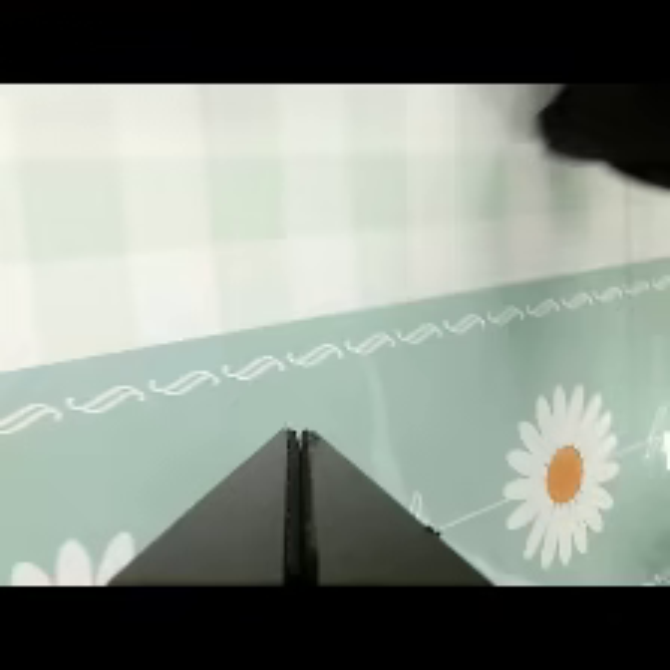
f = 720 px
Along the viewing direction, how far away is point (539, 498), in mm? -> Roughly 451 mm
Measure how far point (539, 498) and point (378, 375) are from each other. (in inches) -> Roughly 6.2 in
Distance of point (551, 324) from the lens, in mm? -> Roughly 448 mm
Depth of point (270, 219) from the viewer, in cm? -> Roughly 33.2 cm
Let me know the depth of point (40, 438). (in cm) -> Roughly 28.0 cm
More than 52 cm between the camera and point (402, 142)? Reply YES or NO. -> NO
